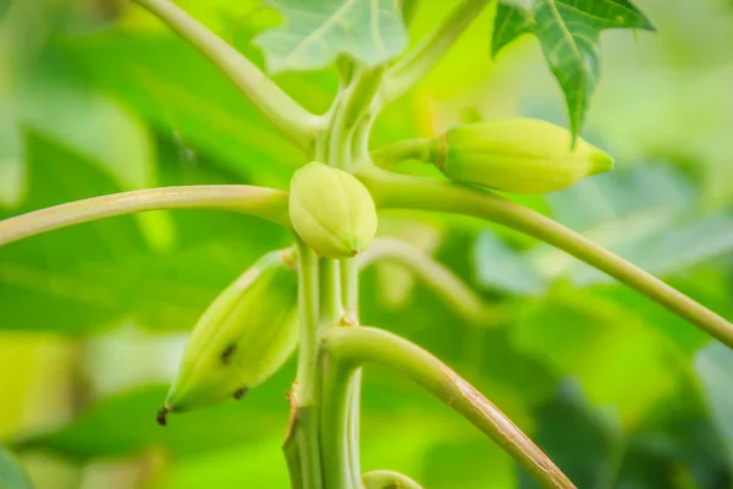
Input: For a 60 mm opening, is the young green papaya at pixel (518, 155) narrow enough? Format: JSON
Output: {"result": true}
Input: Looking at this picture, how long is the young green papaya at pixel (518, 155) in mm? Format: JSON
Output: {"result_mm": 78}
